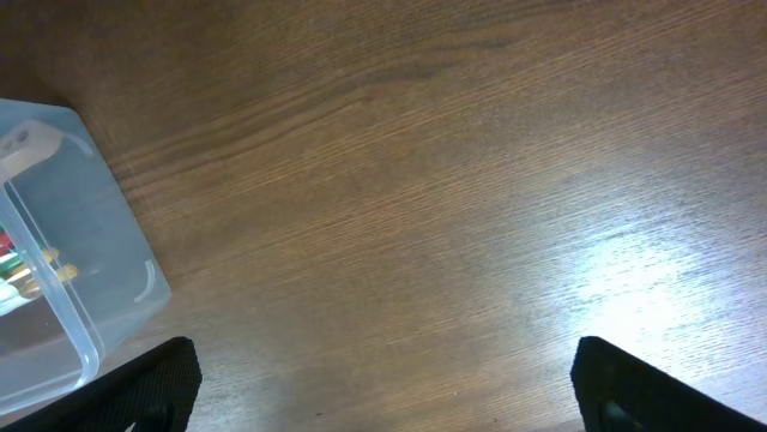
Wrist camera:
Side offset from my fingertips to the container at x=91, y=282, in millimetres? left 181 millimetres
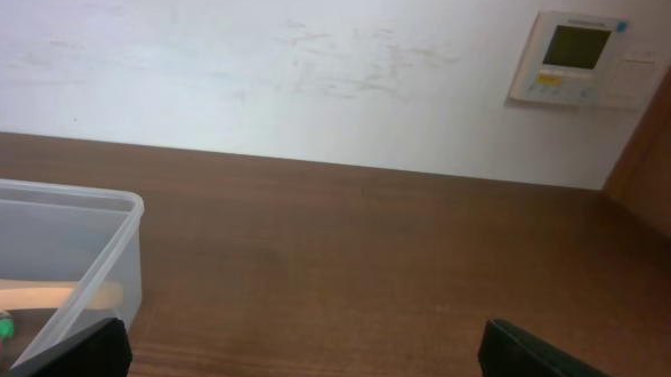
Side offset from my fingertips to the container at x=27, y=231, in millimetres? left 223 millimetres
